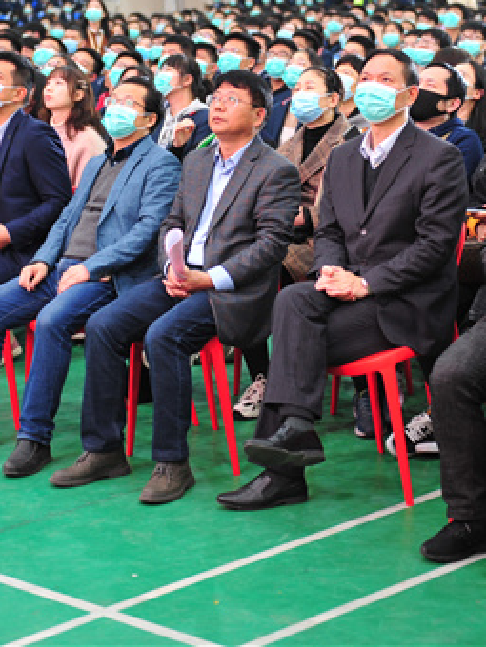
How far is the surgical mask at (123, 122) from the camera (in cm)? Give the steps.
Endpoints: (101, 120), (136, 120)
Real size ≈ 11.9 cm
Size in pixels = 136 − 101 = 35 px
Focal length ≈ 1770 px
Distance = focal length × real size / size in pixels = 1770 × 11.9 / 35 = 601.8 cm
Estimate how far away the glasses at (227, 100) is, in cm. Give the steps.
Endpoints: (208, 100), (251, 104)
Real size ≈ 14.1 cm
Size in pixels = √((251 − 208)² + (104 − 100)²) = 43 px
Distance = focal length × real size / size in pixels = 1770 × 14.1 / 43 = 580.4 cm
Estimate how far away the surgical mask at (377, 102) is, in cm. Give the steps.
Endpoints: (355, 92), (399, 92)
Real size ≈ 13.3 cm
Size in pixels = 399 − 355 = 44 px
Distance = focal length × real size / size in pixels = 1770 × 13.3 / 44 = 535.0 cm
